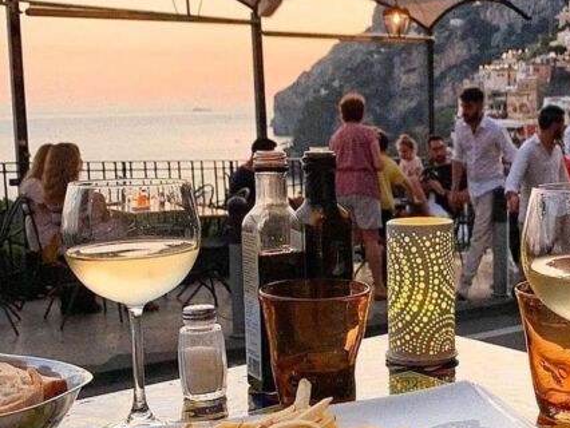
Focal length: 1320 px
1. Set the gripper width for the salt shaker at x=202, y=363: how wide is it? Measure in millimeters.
I'd estimate 37 mm.
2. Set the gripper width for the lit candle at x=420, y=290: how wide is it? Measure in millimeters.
I'd estimate 55 mm.
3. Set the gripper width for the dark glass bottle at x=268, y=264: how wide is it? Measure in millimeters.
I'd estimate 53 mm.
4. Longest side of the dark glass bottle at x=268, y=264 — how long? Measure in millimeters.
Looks like 207 mm.
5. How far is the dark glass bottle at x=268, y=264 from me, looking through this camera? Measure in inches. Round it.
Roughly 43 in from the viewpoint.
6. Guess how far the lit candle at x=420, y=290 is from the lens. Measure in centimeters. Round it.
About 111 cm.
